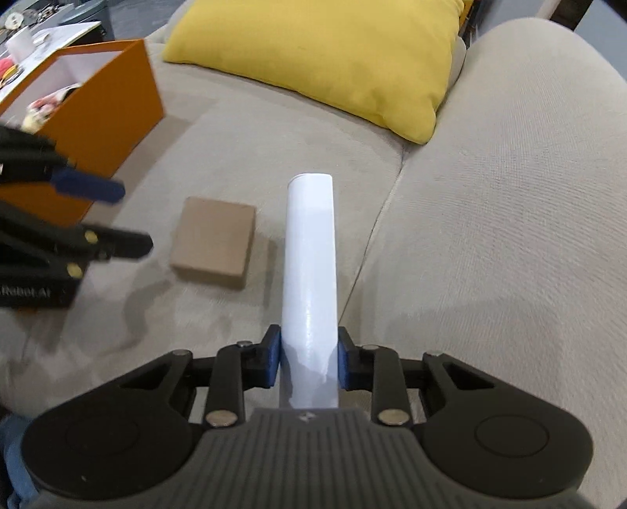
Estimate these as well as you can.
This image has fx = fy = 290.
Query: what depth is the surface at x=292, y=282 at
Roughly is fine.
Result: 13 cm.
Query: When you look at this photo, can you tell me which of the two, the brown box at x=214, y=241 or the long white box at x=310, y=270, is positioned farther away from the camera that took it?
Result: The brown box.
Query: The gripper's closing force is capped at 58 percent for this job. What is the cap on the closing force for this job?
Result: The closing force is capped at 58 percent.
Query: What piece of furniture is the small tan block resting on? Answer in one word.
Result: Sofa
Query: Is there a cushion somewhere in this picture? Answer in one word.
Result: Yes
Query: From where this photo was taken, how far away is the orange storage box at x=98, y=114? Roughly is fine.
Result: 21 cm.
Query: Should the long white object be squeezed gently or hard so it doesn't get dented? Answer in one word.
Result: Gently
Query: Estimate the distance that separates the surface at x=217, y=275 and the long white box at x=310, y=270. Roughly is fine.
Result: 12 cm.
